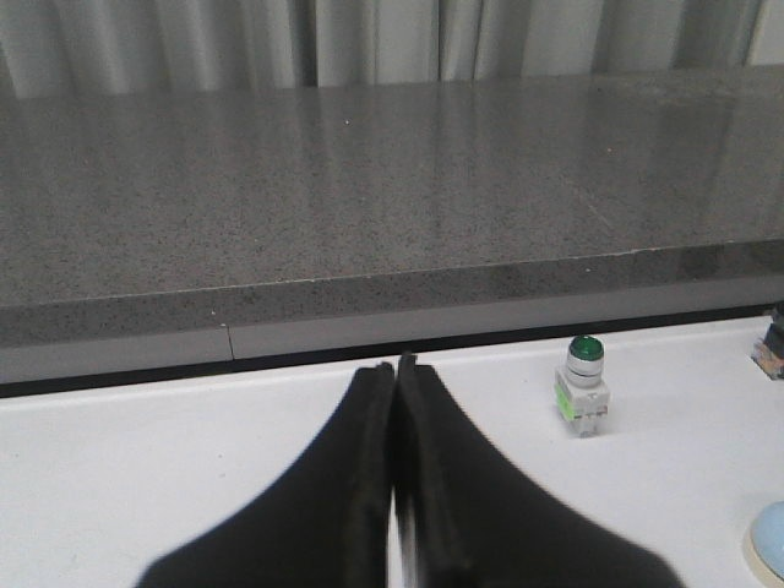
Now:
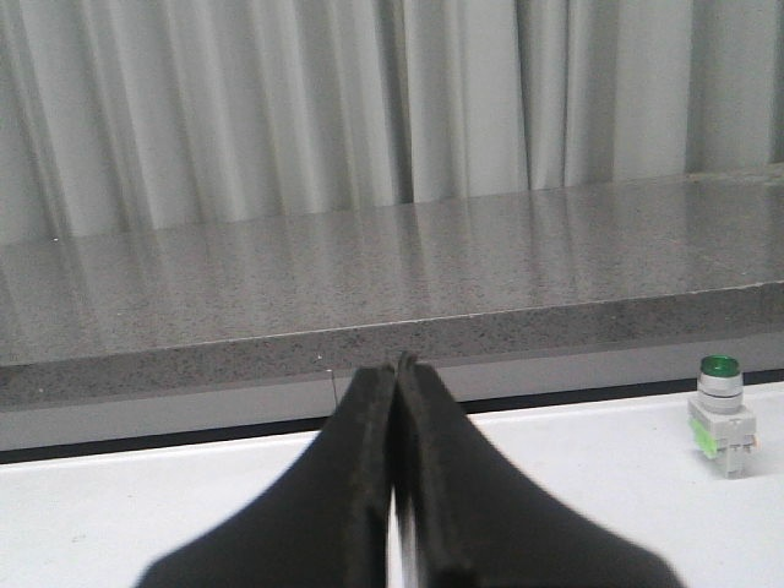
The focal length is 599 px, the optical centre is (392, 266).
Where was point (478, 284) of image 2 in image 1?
[377, 229]
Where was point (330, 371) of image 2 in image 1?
[224, 326]
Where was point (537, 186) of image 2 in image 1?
[447, 76]
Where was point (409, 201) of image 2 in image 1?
[313, 83]
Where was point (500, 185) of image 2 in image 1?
[409, 73]
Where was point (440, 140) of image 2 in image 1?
[347, 16]
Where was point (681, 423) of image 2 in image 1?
[548, 378]
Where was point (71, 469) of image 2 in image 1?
out of view
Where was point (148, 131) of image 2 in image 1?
out of view
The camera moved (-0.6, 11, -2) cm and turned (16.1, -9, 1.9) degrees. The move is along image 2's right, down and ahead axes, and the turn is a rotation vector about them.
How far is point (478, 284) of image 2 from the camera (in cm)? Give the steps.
Match in image 1: (377, 229)
Lens distortion: small
Corrected for the turn = (377, 229) rotated by (-16.1, 9, -1.9) degrees = (475, 399)
Shift in y = 399 - 284 = 115 px
Pixels from centre = 399 - 266 = 133 px
Depth = (focal length * move down - pixels from centre * move ahead) / shift = (599 * 11 - 133 * (-2)) / 115 = (6589 - (-266)) / 115 = 6855 / 115 = 59.6 cm
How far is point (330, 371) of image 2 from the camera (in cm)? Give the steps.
Match in image 1: (224, 326)
Lens distortion: small
Corrected for the turn = (224, 326) rotated by (-16.1, 9, -1.9) degrees = (319, 506)
Shift in y = 506 - 371 = 135 px
Pixels from centre = 506 - 266 = 240 px
Depth = (focal length * move down - pixels from centre * move ahead) / shift = (599 * 11 - 240 * (-2)) / 135 = (6589 - (-480)) / 135 = 7069 / 135 = 52.4 cm
